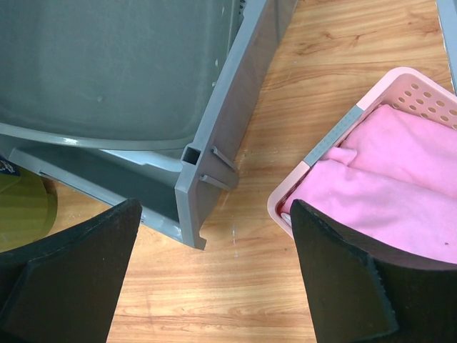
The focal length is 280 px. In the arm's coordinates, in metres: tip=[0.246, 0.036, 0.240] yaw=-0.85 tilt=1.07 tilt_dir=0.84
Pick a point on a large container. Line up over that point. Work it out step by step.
Large container: pixel (173, 166)
Spot straight below the gripper: (256, 216)
Offset right in the picture: about -0.074 m
Offset up in the picture: about 0.049 m
Picture right, in the arm's axes = (cos(yaw), sin(yaw)) = (cos(-0.85), sin(-0.85)) = (0.660, -0.751)
Picture up, in the arm's axes = (-sin(yaw), cos(yaw)) = (0.751, 0.660)
Move = offset right * picture right + offset up * picture up = -0.074 * (0.660, -0.751) + 0.049 * (0.751, 0.660) = (-0.012, 0.088) m
Target = tip + move = (0.246, 0.036) + (-0.012, 0.088) = (0.234, 0.124) m
Length of the move = sqrt((-0.012)^2 + 0.088^2) = 0.089 m
Lined up before the move (within 0.02 m)? 0.089 >= 0.02, so no
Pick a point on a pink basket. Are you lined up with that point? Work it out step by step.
Pink basket: pixel (403, 88)
Spot straight below the gripper: (256, 216)
Offset right in the picture: about 0.170 m
Offset up in the picture: about 0.136 m
Picture right, in the arm's axes = (cos(yaw), sin(yaw)) = (cos(-0.85), sin(-0.85)) = (0.660, -0.751)
Picture up, in the arm's axes = (-sin(yaw), cos(yaw)) = (0.751, 0.660)
Move = offset right * picture right + offset up * picture up = 0.170 * (0.660, -0.751) + 0.136 * (0.751, 0.660) = (0.214, -0.038) m
Target = tip + move = (0.246, 0.036) + (0.214, -0.038) = (0.460, -0.002) m
Length of the move = sqrt(0.214^2 + (-0.038)^2) = 0.217 m
Lined up (within 0.02 m)? 0.217 >= 0.02, so no
